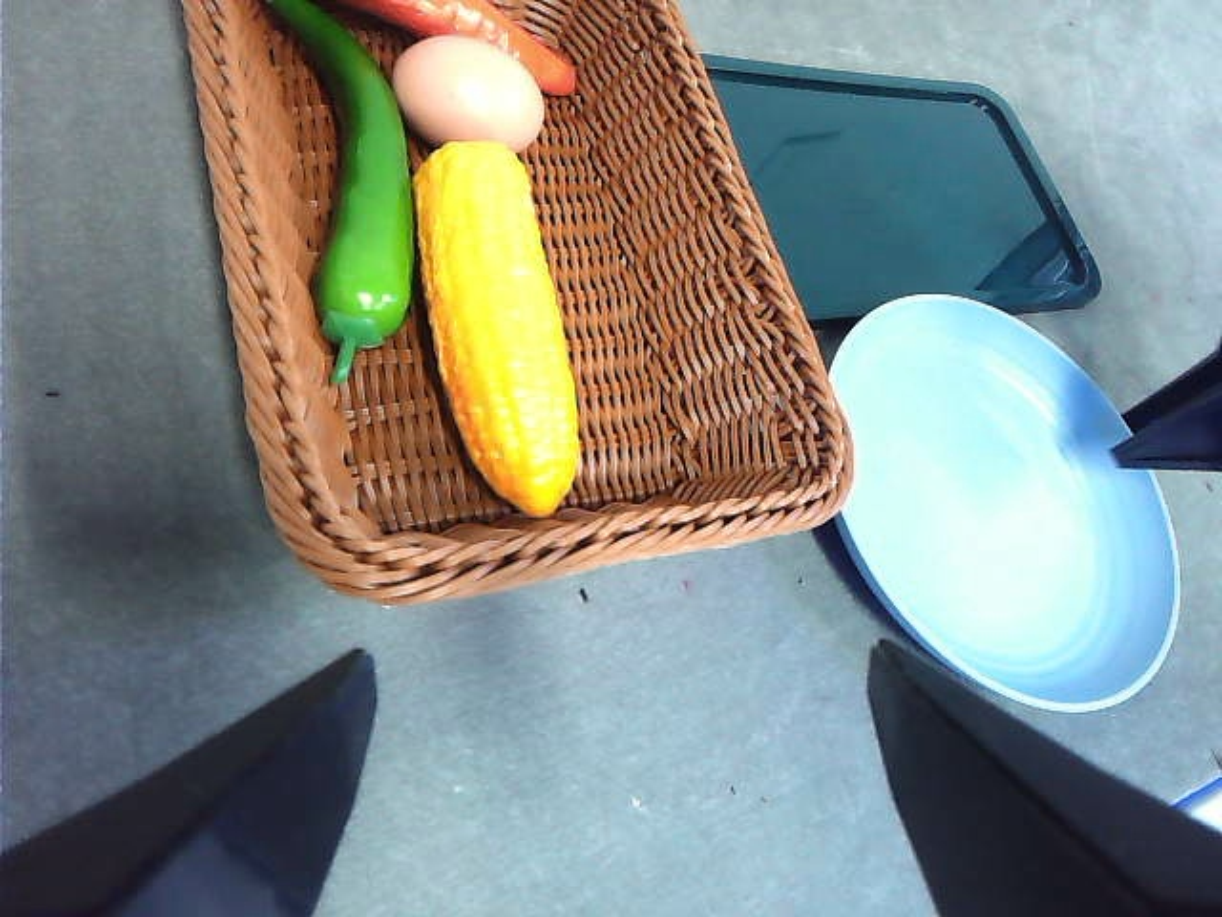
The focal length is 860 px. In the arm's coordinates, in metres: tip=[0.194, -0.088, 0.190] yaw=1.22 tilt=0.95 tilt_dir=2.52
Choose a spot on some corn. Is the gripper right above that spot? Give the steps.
Corn: at (499, 325)
Where the gripper would land: (426, 837)
Gap right in the image ≈ -0.004 m
Gap up in the image ≈ 0.145 m
Image right, in the arm's axes = (cos(yaw), sin(yaw)) = (cos(1.22), sin(1.22)) = (0.344, 0.939)
Image up, in the arm's axes = (-sin(yaw), cos(yaw)) = (-0.939, 0.344)
Move = gap right × image right + gap up × image up = -0.004 × (0.344, 0.939) + 0.145 × (-0.939, 0.344) = (-0.138, 0.046) m
New position = tip + move = (0.194, -0.088) + (-0.138, 0.046) = (0.056, -0.042) m
Length of the move = √((-0.138)² + 0.046²) = 0.145 m
Lined up (within 0.02 m)? 0.145 ≥ 0.02, so no
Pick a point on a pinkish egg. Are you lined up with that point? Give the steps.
Pinkish egg: at (468, 90)
Where the gripper would land: (426, 837)
Gap right in the image ≈ -0.024 m (as if seen from straight overhead; perspective puts the point's pixel right of the landing spot)
Gap up in the image ≈ 0.253 m
Image right, in the arm's axes = (cos(yaw), sin(yaw)) = (cos(1.22), sin(1.22)) = (0.344, 0.939)
Image up, in the arm's axes = (-sin(yaw), cos(yaw)) = (-0.939, 0.344)
Move = gap right × image right + gap up × image up = -0.024 × (0.344, 0.939) + 0.253 × (-0.939, 0.344) = (-0.246, 0.064) m
New position = tip + move = (0.194, -0.088) + (-0.246, 0.064) = (-0.052, -0.024) m
Length of the move = √((-0.246)² + 0.064²) = 0.254 m
Lined up (within 0.02 m)? 0.254 ≥ 0.02, so no
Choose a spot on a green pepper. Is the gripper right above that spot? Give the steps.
Green pepper: at (367, 209)
Where the gripper would land: (426, 837)
Gap right in the image ≈ -0.052 m
Gap up in the image ≈ 0.188 m
Image right, in the arm's axes = (cos(yaw), sin(yaw)) = (cos(1.22), sin(1.22)) = (0.344, 0.939)
Image up, in the arm's axes = (-sin(yaw), cos(yaw)) = (-0.939, 0.344)
Move = gap right × image right + gap up × image up = -0.052 × (0.344, 0.939) + 0.188 × (-0.939, 0.344) = (-0.194, 0.016) m
New position = tip + move = (0.194, -0.088) + (-0.194, 0.016) = (0.000, -0.072) m
Length of the move = √((-0.194)² + 0.016²) = 0.195 m
Lined up (within 0.02 m)? 0.195 ≥ 0.02, so no
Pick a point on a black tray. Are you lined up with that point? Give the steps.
Black tray: at (881, 182)
Where the gripper would land: (426, 837)
Gap right in the image ≈ 0.212 m
Gap up in the image ≈ 0.348 m
Image right, in the arm's axes = (cos(yaw), sin(yaw)) = (cos(1.22), sin(1.22)) = (0.344, 0.939)
Image up, in the arm's axes = (-sin(yaw), cos(yaw)) = (-0.939, 0.344)
Move = gap right × image right + gap up × image up = 0.212 × (0.344, 0.939) + 0.348 × (-0.939, 0.344) = (-0.254, 0.319) m
New position = tip + move = (0.194, -0.088) + (-0.254, 0.319) = (-0.060, 0.231) m
Length of the move = √((-0.254)² + 0.319²) = 0.408 m
Lined up (within 0.02 m)? 0.408 ≥ 0.02, so no
